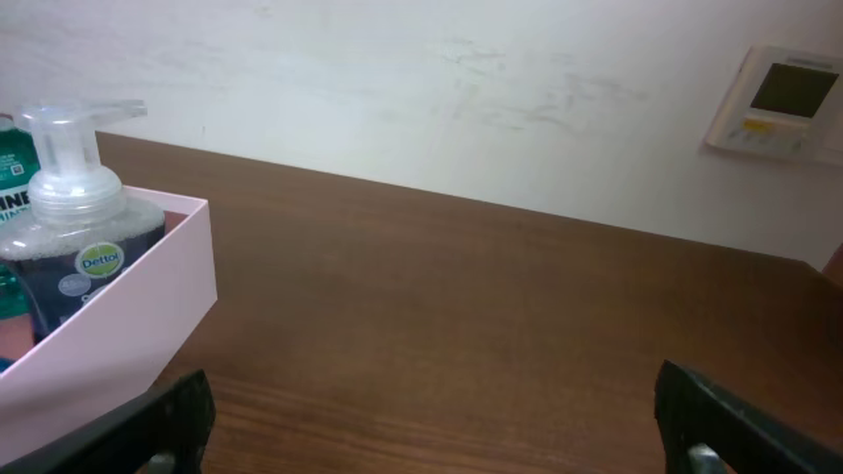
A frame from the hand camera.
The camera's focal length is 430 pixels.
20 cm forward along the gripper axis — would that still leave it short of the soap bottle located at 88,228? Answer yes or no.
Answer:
No.
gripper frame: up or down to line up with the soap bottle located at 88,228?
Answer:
Down.
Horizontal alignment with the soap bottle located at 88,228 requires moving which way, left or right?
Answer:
left
